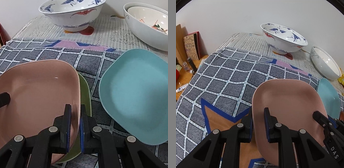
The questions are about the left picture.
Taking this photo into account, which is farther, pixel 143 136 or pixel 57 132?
pixel 143 136

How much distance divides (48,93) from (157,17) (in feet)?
1.228

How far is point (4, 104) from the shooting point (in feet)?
0.436

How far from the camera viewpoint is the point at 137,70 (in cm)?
18.1

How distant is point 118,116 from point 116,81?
0.056 metres

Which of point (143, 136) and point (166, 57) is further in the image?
point (166, 57)

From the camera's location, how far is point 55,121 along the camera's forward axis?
0.089 metres

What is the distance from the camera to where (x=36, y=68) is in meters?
0.158

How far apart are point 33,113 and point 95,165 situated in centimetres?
10.8

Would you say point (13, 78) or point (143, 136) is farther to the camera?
point (13, 78)

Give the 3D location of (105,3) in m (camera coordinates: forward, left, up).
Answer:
(0.297, -0.079, 0.267)

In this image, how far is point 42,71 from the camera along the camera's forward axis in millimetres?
159

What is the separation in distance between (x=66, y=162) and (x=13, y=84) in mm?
147

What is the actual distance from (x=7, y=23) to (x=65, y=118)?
63.9cm

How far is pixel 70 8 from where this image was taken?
303 millimetres

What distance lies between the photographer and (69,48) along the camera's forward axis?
0.220m

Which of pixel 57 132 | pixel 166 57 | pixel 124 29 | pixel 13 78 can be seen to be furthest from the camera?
pixel 124 29

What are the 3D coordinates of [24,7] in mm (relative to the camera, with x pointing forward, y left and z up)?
(351, 259, 340)

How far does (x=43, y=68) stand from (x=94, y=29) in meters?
0.197

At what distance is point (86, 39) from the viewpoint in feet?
0.835

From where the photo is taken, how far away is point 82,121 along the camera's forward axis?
0.088 meters

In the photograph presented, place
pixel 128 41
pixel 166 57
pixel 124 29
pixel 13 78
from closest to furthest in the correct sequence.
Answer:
pixel 13 78 < pixel 166 57 < pixel 128 41 < pixel 124 29

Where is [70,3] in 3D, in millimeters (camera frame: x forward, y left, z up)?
(295, 38, 265)
